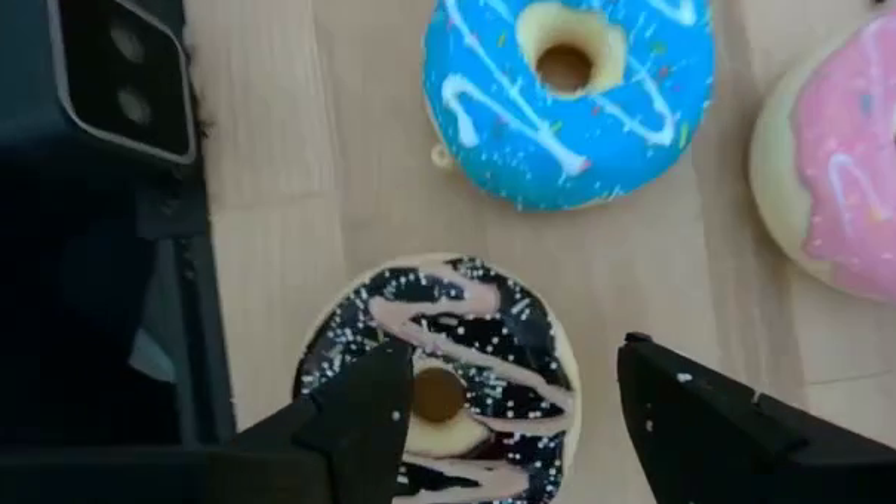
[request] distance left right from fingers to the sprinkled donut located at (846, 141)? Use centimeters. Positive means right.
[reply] 8.8
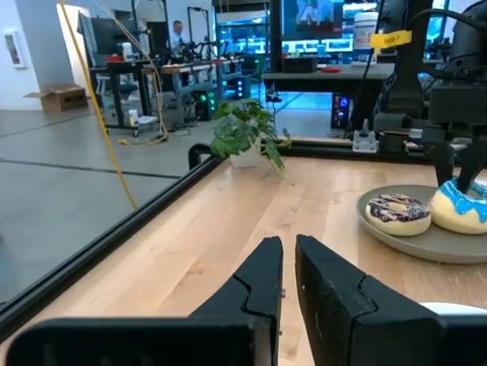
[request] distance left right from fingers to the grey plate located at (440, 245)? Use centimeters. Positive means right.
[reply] 20.7
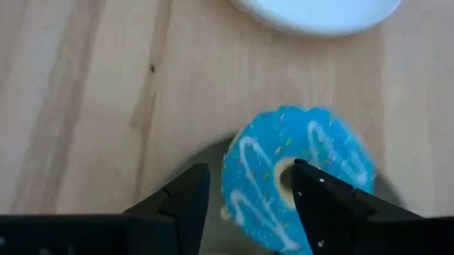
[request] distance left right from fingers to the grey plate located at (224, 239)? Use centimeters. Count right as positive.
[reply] -1.3
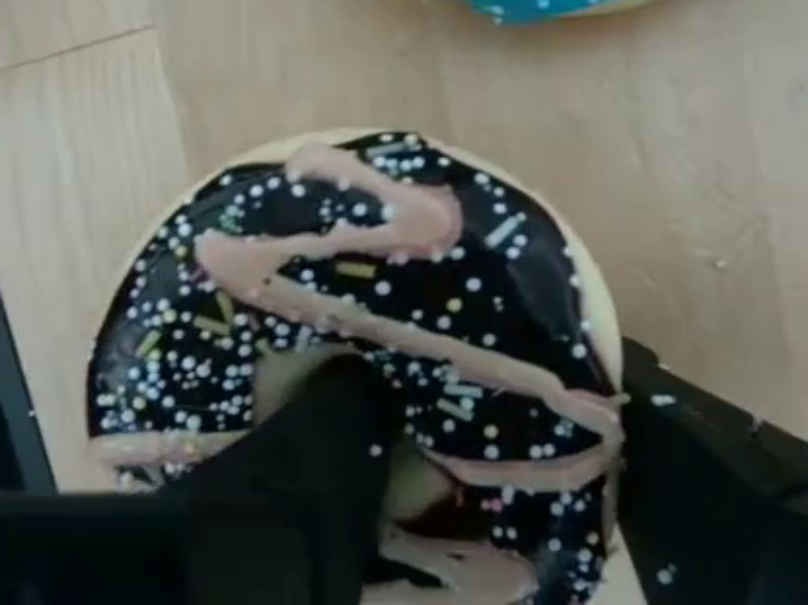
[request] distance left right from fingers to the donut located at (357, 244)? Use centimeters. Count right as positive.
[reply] -1.9
